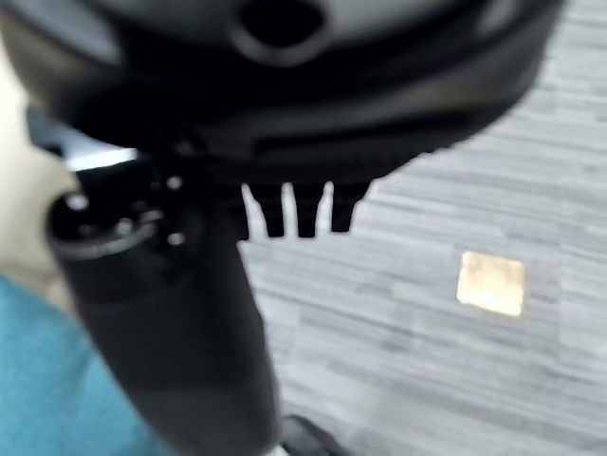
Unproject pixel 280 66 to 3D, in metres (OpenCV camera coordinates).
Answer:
(-0.004, -0.028, 0.046)

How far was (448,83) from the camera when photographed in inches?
2.06

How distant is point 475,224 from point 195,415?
0.71 metres

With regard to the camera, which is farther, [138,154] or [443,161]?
[443,161]

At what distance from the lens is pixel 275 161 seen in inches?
2.62

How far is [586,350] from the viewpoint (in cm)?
52.8

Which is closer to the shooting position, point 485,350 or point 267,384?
point 267,384

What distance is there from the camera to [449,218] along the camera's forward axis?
66.4cm

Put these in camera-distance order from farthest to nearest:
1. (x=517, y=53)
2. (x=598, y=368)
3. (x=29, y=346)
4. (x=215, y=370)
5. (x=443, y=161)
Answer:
(x=443, y=161)
(x=598, y=368)
(x=29, y=346)
(x=215, y=370)
(x=517, y=53)

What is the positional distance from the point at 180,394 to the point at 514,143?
87.4cm

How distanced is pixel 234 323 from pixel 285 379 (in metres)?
0.58

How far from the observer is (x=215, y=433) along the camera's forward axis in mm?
92

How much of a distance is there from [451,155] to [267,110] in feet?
2.59

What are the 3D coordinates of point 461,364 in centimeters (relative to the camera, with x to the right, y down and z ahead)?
(30.8, 24.3, 55.5)

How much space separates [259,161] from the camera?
0.216 feet

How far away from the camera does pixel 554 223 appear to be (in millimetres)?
619

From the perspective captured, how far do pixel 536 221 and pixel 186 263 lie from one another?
77.8 cm

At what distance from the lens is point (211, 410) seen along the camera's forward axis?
8.6 centimetres

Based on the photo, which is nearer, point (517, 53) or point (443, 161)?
point (517, 53)

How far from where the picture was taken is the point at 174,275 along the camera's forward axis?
0.216ft

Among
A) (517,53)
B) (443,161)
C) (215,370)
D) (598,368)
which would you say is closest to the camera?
(517,53)

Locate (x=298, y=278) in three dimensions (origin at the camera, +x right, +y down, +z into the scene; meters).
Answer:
(-0.009, 0.095, 0.670)

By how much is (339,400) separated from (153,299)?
0.59m
